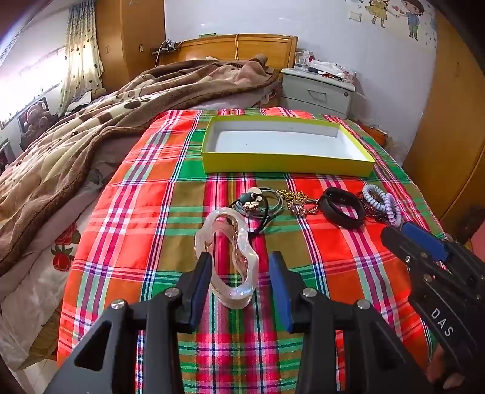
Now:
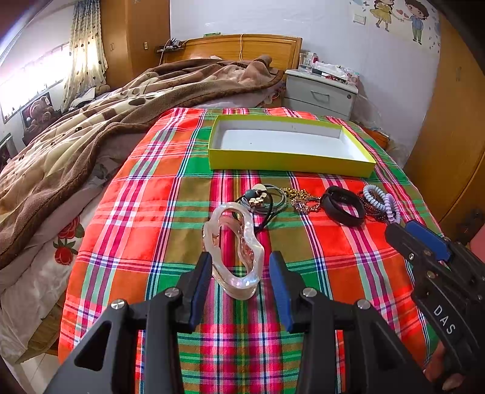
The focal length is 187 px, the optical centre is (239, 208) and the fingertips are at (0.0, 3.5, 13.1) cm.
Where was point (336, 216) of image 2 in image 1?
[334, 219]
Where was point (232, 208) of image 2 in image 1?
[225, 214]
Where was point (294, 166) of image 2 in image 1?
[291, 167]
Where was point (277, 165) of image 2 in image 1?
[273, 167]
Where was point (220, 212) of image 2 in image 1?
[213, 218]
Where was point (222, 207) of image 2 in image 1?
[216, 213]
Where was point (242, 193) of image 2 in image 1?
[237, 197]
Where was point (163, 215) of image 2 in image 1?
[157, 222]
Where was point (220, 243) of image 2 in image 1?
[214, 250]
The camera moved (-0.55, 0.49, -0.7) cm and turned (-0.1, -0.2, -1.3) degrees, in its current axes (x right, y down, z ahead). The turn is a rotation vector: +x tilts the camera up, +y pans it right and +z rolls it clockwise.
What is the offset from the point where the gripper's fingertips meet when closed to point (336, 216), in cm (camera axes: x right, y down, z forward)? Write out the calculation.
In image 1: (334, 219)
Lens distortion: too large to triangulate
Estimated depth ≈ 20.4 cm
Right of the camera ≈ 11.6 cm
Down from the camera ≈ 1.0 cm
Offset = (right, down, depth) - fingertips = (11.6, 1.0, 20.4) - (0.0, 3.5, 13.1) = (11.6, -2.5, 7.3) cm
Between the fingers? no
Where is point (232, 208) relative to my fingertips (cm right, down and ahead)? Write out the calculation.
In image 1: (225, 214)
Lens distortion: small
With the camera's turn undone = (225, 214) rotated by (0.1, 0.2, 1.3) degrees = (226, 213)
Parallax in x = 226 - 232 = -6 px, too small to triangulate
Estimated depth ≈ 18.0 cm
Right of the camera = (x - centre x) * depth / focal length = (232 - 239) * 18.0 / 187 = -0.7 cm
Down from the camera = (y - centre y) * depth / focal length = (208 - 208) * 18.0 / 187 = 0.0 cm
Offset = (right, down, depth) - fingertips = (-0.7, 0.0, 18.0) - (0.0, 3.5, 13.1) = (-0.7, -3.5, 4.9) cm
Between the fingers? no
